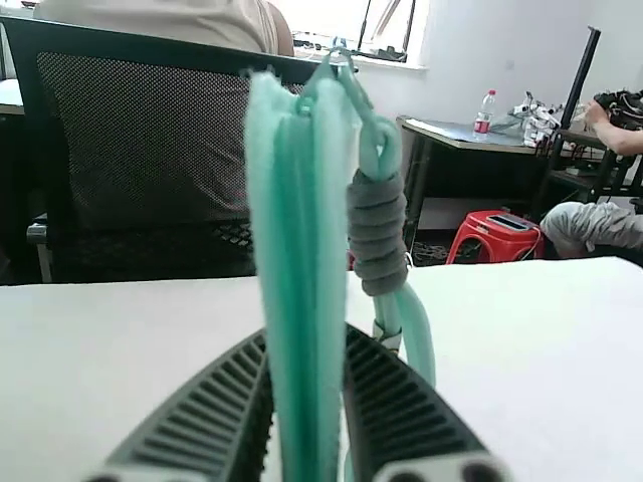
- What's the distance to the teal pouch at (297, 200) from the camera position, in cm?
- That's 9.7 centimetres.
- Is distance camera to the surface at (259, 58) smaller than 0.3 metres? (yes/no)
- No.
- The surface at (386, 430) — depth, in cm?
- Close to 9.5 centimetres.
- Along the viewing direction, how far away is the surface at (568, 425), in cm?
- It's 34.8 centimetres away.
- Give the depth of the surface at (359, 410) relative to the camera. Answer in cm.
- Roughly 10.2 centimetres.
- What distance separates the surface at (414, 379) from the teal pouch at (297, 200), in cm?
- approx 5.1 centimetres
